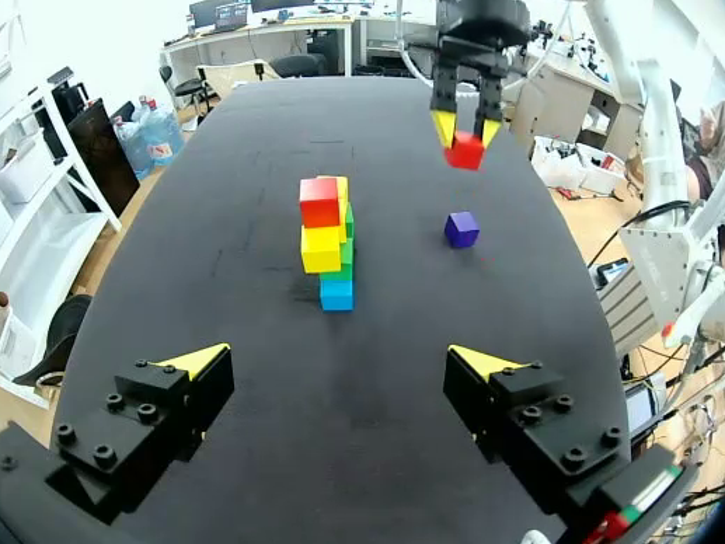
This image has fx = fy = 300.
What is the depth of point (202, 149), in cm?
51.1
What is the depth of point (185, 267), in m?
0.331
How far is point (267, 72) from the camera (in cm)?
140.2
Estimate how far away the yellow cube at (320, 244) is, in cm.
25.1
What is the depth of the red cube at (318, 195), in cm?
24.5
